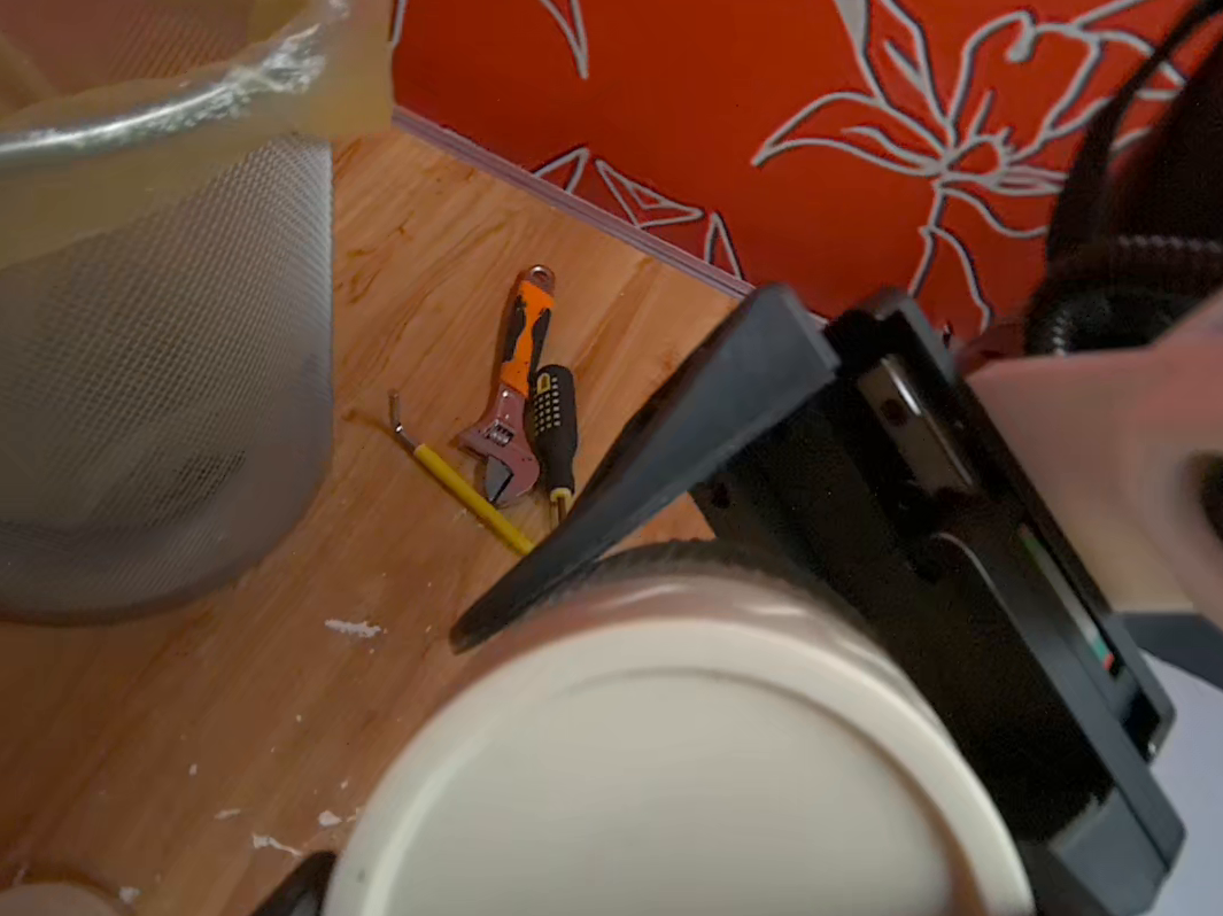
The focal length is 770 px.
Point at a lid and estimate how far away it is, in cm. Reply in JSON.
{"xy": [678, 915], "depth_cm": 8.2}
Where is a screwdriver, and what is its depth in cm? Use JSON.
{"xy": [548, 418], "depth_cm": 51.3}
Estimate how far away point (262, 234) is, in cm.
28.3
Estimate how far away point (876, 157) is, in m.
0.64
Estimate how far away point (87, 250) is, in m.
0.24
